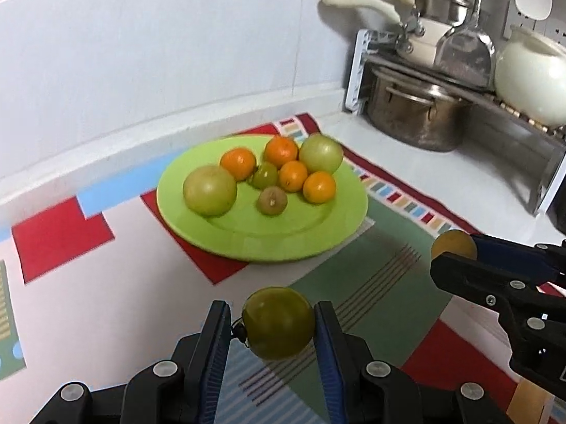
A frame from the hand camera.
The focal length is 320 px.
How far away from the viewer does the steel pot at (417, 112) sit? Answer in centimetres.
44.5 centimetres
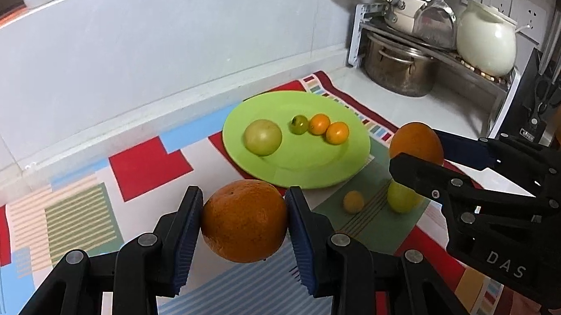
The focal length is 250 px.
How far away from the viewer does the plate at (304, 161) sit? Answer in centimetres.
33.9 centimetres
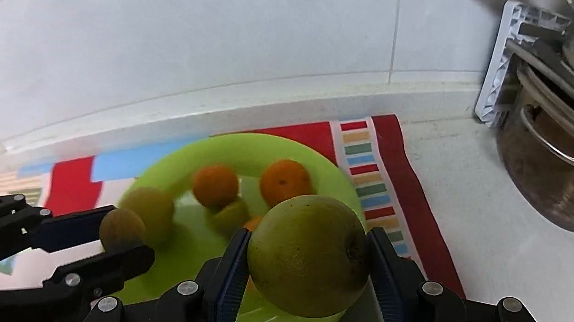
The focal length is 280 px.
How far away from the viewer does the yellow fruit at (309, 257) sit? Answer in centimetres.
8.9 centimetres
